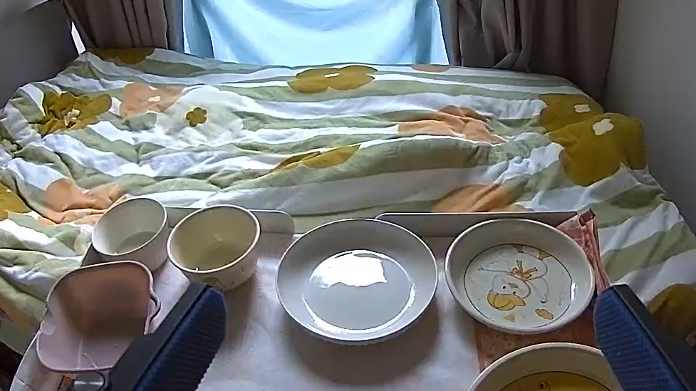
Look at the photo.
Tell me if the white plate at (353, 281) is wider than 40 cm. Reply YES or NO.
NO
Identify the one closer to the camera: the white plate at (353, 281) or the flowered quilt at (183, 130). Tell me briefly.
I'd say the white plate.
